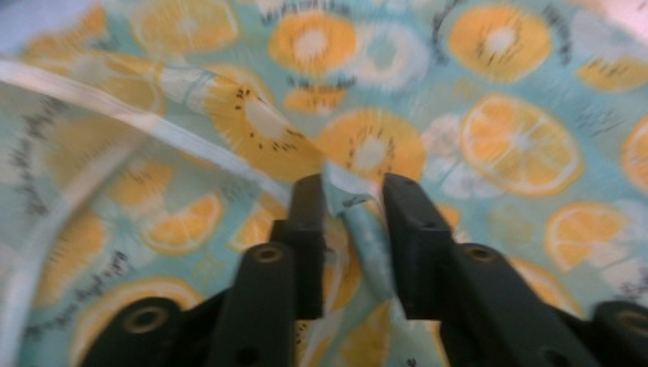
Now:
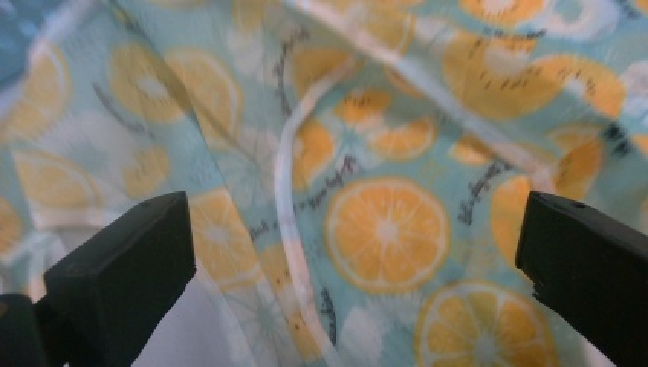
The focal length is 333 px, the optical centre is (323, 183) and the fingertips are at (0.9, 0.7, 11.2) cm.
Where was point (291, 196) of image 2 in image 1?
[24, 320]
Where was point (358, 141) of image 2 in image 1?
[131, 231]
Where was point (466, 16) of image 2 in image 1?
[271, 63]
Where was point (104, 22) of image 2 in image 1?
out of view
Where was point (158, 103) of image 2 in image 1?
out of view
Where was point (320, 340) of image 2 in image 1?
out of view
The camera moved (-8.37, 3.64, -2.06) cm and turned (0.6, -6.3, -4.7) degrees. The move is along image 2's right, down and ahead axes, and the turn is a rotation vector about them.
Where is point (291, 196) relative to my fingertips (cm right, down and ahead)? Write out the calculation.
In image 1: (24, 320)
Lens distortion: small
With the camera's turn undone = (24, 320) rotated by (-0.6, 6.3, 4.7) degrees = (74, 291)
Shift in x = 74 - 291 = -217 px
Pixels from centre = 74 - 323 = -249 px
Depth = (focal length * move right - pixels from centre * move ahead) / shift = (333 * (-8.37) - (-249) * (-2.06)) / (-217) = (-2787.21 - 512.94) / (-217) = -3300.15 / (-217) = 15.2 cm
Right of the camera = (x - centre x) * depth / focal length = (291 - 323) * 15.2 / 333 = -1.5 cm
Down from the camera = (y - centre y) * depth / focal length = (196 - 183) * 15.2 / 333 = 0.6 cm
From the fingertips = (right, down, depth) - fingertips = (-1.5, 0.6, 15.2) - (0.9, 0.7, 11.2) = (-2.4, -0.1, 4.0) cm
Between the fingers? no
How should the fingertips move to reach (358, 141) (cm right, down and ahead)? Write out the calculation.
In image 1: (131, 231)
Lens distortion: small
With the camera's turn undone = (131, 231) rotated by (-0.6, 6.3, 4.7) degrees = (174, 218)
Shift in x = 174 - 358 = -184 px
Pixels from centre = 174 - 323 = -149 px
Depth = (focal length * move right - pixels from centre * move ahead) / shift = (333 * (-8.37) - (-149) * (-2.06)) / (-184) = (-2787.21 - 306.94) / (-184) = -3094.15 / (-184) = 16.8 cm
Right of the camera = (x - centre x) * depth / focal length = (358 - 323) * 16.8 / 333 = 1.8 cm
Down from the camera = (y - centre y) * depth / focal length = (141 - 183) * 16.8 / 333 = -2.1 cm
From the fingertips = (right, down, depth) - fingertips = (1.8, -2.1, 16.8) - (0.9, 0.7, 11.2) = (0.9, -2.8, 5.6) cm
Between the fingers? no
